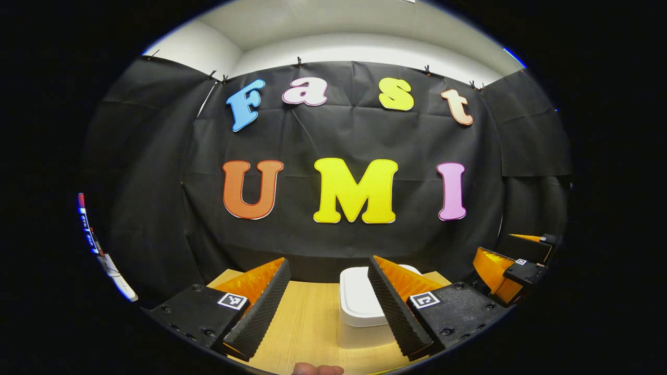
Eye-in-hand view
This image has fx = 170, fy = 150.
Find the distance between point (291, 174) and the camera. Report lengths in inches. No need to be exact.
25 inches
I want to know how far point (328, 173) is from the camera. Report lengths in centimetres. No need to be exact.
63 centimetres
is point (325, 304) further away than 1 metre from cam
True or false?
false
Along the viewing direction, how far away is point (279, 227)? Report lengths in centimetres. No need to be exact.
61 centimetres
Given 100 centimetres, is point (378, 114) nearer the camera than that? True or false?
true
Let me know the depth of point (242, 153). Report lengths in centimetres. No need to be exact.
64 centimetres
